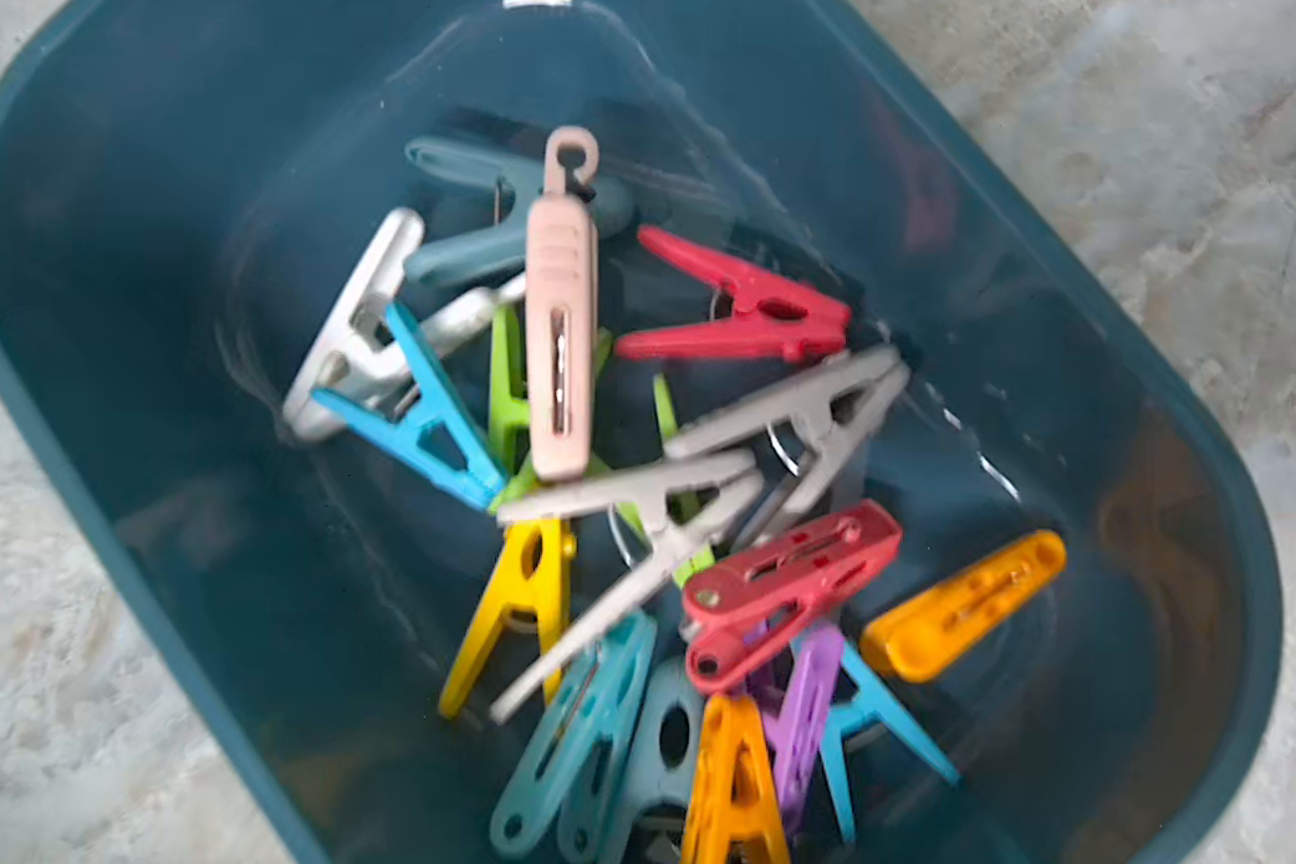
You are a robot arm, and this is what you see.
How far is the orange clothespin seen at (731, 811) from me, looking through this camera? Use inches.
about 7.1 in

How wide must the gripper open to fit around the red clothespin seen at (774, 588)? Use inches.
about 0.8 in

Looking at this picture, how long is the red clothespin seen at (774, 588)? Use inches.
about 2.1 in

